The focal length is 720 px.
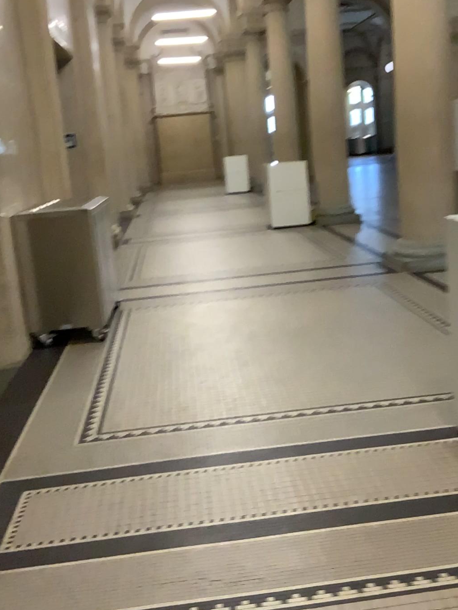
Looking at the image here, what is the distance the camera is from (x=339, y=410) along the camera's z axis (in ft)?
12.1

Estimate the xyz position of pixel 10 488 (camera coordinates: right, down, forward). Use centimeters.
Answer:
(-94, 78, 315)

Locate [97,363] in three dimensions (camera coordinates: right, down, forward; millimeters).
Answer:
(-866, 383, 4783)

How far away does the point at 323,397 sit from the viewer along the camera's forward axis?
3.87 meters

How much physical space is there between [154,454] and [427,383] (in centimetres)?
154

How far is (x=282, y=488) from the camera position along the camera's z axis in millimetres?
2947

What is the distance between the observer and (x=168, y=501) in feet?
9.59

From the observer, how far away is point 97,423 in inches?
149

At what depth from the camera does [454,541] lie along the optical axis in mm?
2426

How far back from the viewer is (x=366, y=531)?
252 cm

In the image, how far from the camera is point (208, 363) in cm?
458

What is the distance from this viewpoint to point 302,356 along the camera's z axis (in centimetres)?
455

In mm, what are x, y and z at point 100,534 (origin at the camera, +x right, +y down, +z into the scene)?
(-474, 849, 2719)
